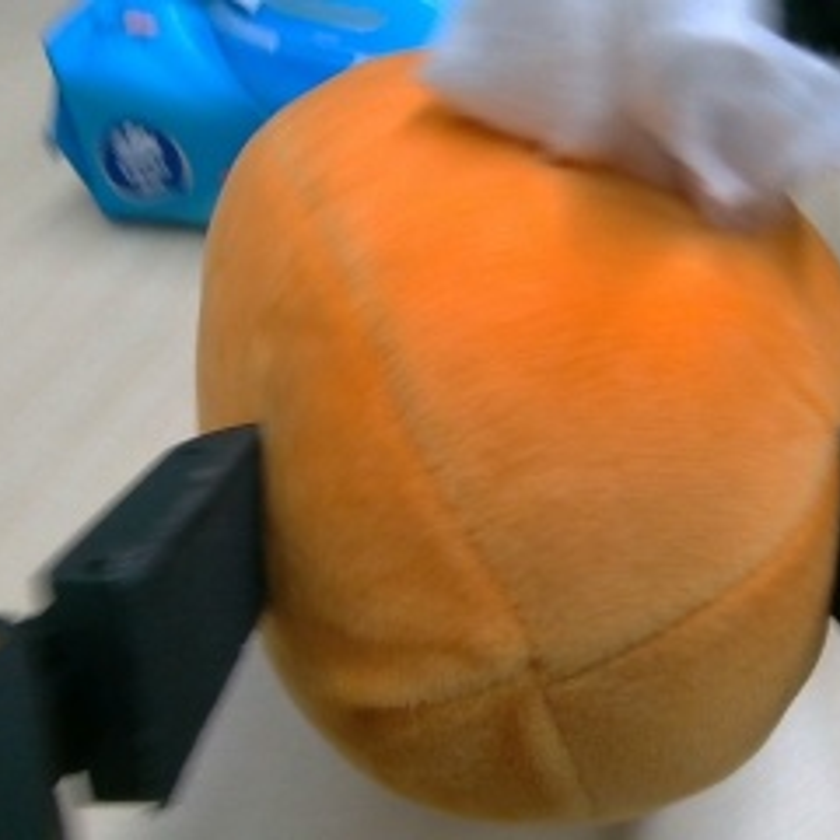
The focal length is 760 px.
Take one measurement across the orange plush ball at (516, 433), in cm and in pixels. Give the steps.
Actual size ≈ 6.6 cm
Edge pixels: (376, 774), (622, 178)
Apparent size = √((622 − 376)² + (774 − 178)²) = 645 px
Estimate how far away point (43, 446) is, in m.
0.221
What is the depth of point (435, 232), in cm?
7.5
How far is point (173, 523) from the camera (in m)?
0.068
